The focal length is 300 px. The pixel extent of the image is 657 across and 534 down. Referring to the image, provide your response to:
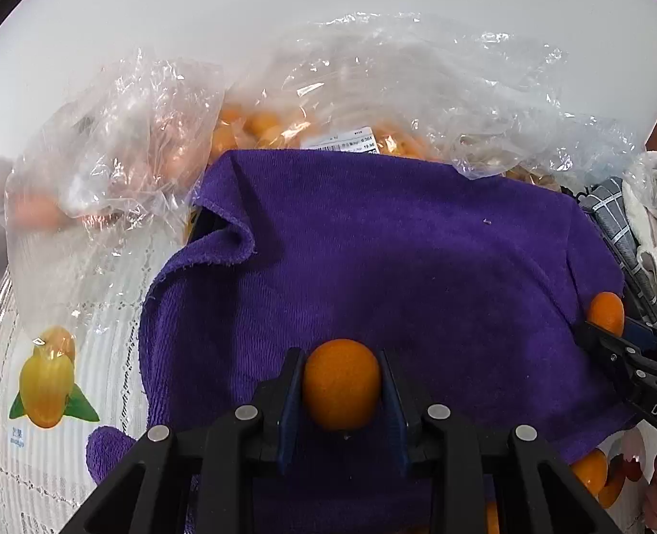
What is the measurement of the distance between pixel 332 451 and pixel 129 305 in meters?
0.137

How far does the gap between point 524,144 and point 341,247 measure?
0.666 feet

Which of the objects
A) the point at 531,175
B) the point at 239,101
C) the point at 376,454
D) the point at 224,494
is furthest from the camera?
the point at 531,175

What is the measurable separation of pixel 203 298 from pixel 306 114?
0.148 metres

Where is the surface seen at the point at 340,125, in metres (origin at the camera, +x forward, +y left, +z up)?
(0.208, -0.009, 0.108)

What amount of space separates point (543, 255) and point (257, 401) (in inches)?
9.21

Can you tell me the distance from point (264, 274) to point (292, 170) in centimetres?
7.5

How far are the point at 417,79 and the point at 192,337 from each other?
0.258 meters

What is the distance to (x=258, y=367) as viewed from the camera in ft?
0.427

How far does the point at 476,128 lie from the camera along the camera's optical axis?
21.2 cm

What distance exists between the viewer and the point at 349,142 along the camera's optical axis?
8.15 inches

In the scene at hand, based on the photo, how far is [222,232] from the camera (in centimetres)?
14.5

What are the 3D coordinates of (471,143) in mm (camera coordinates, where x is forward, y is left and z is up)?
(210, -118, 105)

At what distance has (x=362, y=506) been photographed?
0.090 m

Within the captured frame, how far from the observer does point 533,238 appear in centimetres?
20.7

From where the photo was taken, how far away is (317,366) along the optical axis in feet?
0.339

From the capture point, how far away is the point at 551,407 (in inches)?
4.86

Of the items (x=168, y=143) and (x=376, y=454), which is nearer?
(x=376, y=454)

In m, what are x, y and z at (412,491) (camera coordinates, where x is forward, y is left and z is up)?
(0.096, -0.035, -0.096)

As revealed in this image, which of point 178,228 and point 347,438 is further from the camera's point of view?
point 178,228

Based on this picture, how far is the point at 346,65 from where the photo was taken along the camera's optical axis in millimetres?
206

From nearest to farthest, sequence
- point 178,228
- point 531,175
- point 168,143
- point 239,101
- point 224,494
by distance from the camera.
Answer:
1. point 224,494
2. point 178,228
3. point 168,143
4. point 239,101
5. point 531,175

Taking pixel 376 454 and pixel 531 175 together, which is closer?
pixel 376 454
